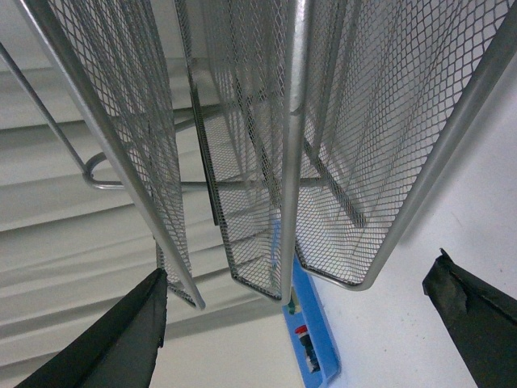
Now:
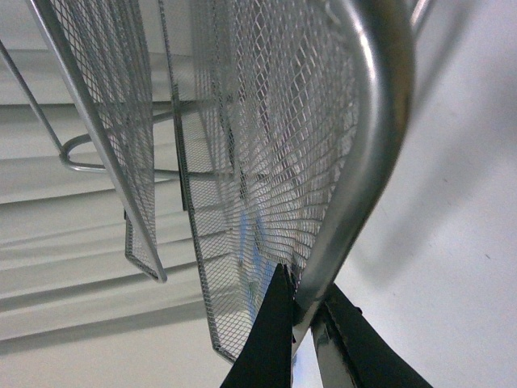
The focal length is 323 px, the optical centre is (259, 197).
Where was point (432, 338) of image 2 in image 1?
out of view
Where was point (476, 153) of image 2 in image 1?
out of view
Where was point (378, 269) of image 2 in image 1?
hidden
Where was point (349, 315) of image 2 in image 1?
on the gripper
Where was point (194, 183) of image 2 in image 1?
[225, 200]
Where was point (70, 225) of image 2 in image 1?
[99, 242]
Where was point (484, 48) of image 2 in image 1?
out of view
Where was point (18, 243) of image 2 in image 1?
[50, 262]
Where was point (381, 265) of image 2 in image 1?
hidden
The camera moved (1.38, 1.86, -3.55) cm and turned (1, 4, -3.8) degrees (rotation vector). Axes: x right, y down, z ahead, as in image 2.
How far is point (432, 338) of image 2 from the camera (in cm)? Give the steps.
Same point in image 1: out of view, so can't triangulate
Estimated depth ≈ 19.5 cm
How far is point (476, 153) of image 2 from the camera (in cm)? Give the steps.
Same point in image 1: out of view, so can't triangulate
Estimated depth ≈ 14.6 cm
